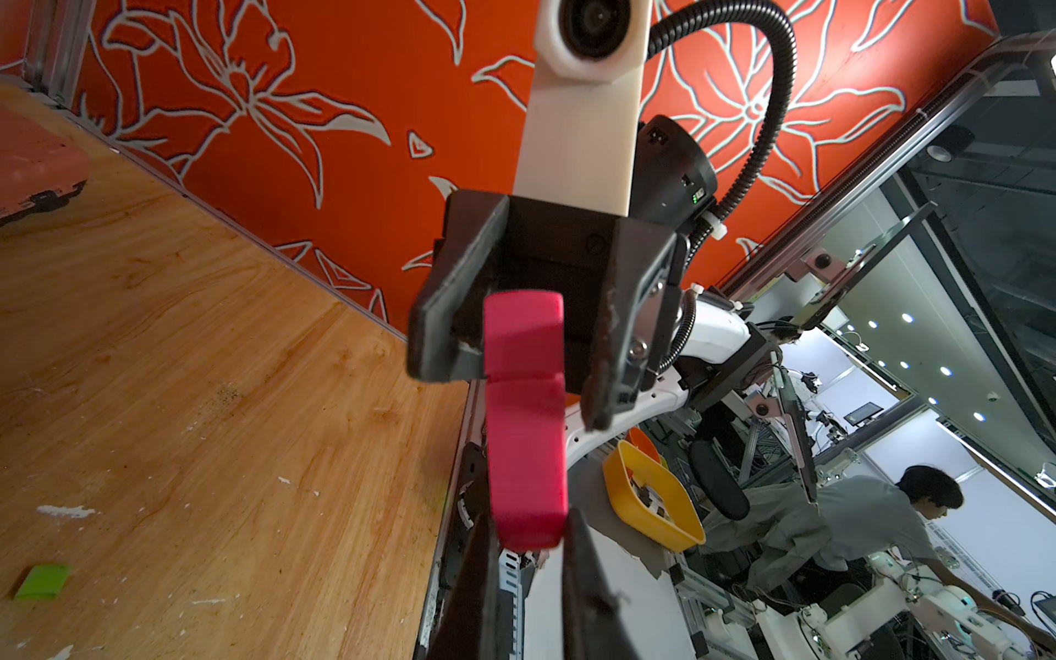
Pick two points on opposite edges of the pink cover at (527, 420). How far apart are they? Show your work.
Actual span ~ 1.7 cm
Edges: (487, 422), (564, 420)
Span in the image = sqrt((564 - 487)**2 + (422 - 420)**2) = 77 px
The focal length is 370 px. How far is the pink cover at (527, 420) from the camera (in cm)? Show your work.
Distance = focal length * actual span / span in the image = 370 * 1.7 / 77 = 8.2 cm
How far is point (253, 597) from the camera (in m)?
0.303
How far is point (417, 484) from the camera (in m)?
0.476
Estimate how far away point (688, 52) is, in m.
0.535
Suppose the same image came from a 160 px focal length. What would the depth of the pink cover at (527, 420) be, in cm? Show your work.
Distance = focal length * actual span / span in the image = 160 * 1.7 / 77 = 3.5 cm
